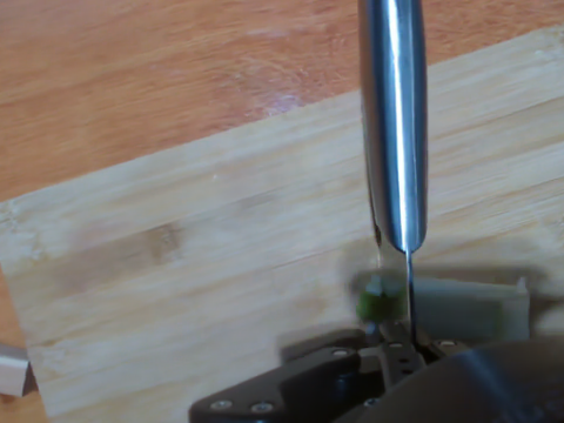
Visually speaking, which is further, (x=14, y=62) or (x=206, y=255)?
(x=14, y=62)

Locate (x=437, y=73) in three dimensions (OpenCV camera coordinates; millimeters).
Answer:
(79, -70, 267)

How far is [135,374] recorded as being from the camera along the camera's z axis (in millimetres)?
271

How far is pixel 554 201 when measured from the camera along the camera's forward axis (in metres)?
0.260

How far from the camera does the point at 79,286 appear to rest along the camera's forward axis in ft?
0.899

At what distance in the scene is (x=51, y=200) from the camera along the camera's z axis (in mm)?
276

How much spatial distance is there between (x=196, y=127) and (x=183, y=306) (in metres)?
0.095

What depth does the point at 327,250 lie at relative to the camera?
26.8 cm

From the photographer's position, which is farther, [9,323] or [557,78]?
[9,323]

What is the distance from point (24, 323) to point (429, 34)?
25.7cm

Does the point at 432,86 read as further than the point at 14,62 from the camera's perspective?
No

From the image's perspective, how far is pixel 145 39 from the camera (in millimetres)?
294

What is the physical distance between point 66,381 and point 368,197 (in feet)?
0.583

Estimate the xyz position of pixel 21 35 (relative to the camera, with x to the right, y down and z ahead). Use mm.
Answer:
(-141, -96, 299)

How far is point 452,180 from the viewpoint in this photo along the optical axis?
0.868 feet

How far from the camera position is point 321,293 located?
26.7 cm

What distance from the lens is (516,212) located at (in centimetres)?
26.1

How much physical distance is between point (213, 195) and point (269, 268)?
0.047m

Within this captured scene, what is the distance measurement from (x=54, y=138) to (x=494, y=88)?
0.764ft

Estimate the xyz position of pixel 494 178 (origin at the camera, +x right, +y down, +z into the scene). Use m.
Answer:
(0.107, -0.017, 0.263)

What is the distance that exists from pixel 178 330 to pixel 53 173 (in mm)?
110
